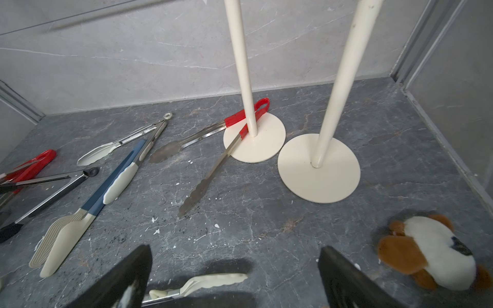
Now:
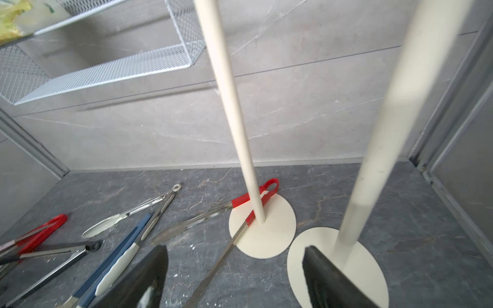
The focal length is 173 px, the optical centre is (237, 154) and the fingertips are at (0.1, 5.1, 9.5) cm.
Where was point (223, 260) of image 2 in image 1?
[220, 166]
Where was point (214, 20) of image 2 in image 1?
out of view
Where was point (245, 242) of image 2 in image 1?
[240, 152]
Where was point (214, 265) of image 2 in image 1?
[212, 170]
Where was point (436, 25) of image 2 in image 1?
out of view
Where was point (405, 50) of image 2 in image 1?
out of view
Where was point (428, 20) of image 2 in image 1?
out of view
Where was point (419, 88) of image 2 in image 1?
out of view
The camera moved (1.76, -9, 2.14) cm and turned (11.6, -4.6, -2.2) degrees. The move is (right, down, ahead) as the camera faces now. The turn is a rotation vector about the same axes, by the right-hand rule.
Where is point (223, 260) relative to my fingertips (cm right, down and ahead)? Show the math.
In image 1: (220, 166)
Lens distortion: small, but non-square pixels can throw off triangulation
Depth ≈ 32.0 cm
Right of the camera ≈ -2.6 cm
Down from the camera ≈ 18.4 cm
Offset = (right, down, depth) − fingertips = (-2.6, 18.4, 32.0) − (0.1, 5.1, 9.5) = (-2.7, 13.3, 22.5) cm
Between the fingers? no
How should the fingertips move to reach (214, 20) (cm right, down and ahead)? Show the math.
In image 1: out of view, so can't triangulate
Depth ≈ 14.2 cm
Right of the camera ≈ -1.9 cm
Down from the camera ≈ -10.3 cm
Offset = (right, down, depth) − fingertips = (-1.9, -10.3, 14.2) − (0.1, 5.1, 9.5) = (-2.0, -15.4, 4.7) cm
Between the fingers? no
